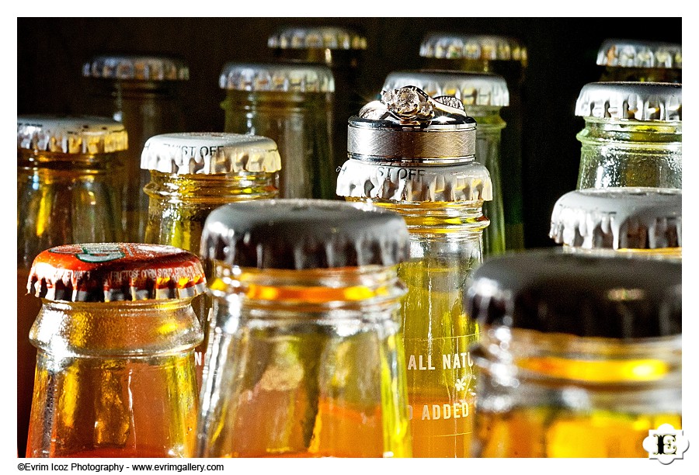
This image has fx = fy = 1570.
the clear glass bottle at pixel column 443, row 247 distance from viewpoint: 28.7 cm
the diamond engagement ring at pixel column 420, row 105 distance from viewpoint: 28.5 cm
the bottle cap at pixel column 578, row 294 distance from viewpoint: 20.8 cm
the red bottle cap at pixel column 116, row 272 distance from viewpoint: 26.3 cm
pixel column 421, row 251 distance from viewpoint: 28.6 cm
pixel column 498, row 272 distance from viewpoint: 21.4 cm
